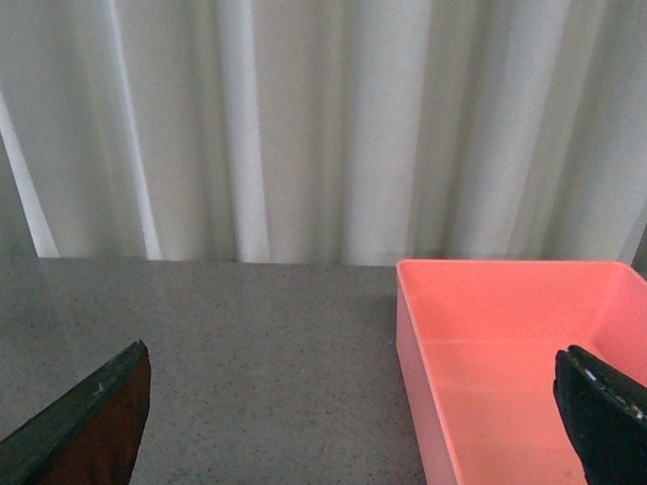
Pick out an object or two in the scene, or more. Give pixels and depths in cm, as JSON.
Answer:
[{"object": "bin", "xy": [525, 359], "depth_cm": 53.8}]

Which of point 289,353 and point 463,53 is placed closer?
point 289,353

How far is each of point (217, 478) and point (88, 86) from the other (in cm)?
50.8

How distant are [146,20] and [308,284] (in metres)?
0.382

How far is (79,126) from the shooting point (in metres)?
0.647

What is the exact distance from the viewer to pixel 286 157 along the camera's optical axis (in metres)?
0.640

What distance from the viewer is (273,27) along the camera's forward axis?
55.0 centimetres

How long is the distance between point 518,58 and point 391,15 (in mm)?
160

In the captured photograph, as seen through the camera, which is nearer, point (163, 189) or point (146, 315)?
point (146, 315)

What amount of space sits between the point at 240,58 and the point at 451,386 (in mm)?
435

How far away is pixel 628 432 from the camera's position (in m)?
0.080

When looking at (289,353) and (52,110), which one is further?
(52,110)

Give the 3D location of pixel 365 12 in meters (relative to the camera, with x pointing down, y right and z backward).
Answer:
(-0.263, 0.048, -0.560)

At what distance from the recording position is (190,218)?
0.711 metres

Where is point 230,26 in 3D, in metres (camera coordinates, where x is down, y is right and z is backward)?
(-0.251, -0.107, -0.562)

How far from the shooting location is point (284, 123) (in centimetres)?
61.6

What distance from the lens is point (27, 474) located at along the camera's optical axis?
0.207 feet

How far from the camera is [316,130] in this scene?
25.31 inches
